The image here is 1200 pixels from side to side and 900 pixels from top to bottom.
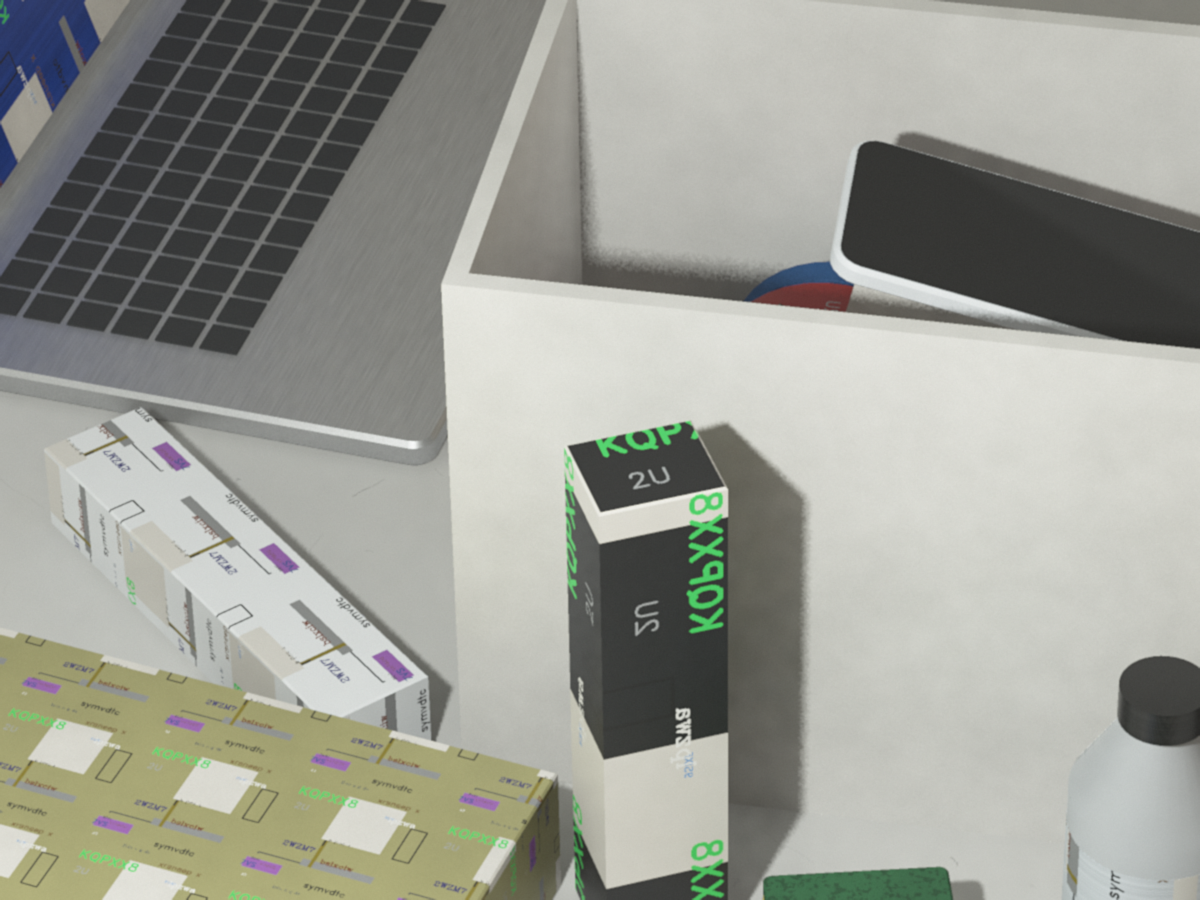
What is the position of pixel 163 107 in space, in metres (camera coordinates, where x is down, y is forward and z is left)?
(-0.146, 2.151, 0.186)

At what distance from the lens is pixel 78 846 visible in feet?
5.668

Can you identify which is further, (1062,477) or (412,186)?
(412,186)

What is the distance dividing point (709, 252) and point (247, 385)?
207mm

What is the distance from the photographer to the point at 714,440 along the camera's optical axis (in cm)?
171.8

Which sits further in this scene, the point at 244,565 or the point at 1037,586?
the point at 244,565

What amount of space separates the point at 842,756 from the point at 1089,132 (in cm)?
24.8

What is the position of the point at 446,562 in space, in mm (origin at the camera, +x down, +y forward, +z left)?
(43, 1929, 59)

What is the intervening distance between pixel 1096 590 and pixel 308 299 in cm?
44.2

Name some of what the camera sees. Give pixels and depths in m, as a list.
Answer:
- box (648, 665): 1.678 m

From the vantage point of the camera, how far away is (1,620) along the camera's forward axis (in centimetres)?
190.6

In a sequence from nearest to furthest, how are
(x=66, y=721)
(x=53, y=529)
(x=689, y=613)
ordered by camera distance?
(x=689, y=613)
(x=66, y=721)
(x=53, y=529)

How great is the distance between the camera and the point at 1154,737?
1.640 metres

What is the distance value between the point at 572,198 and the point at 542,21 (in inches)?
3.55

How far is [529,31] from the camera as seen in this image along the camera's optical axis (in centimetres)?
219.4

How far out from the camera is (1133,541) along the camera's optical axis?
1.710m

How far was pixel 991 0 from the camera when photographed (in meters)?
2.230

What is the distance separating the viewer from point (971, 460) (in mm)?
1702
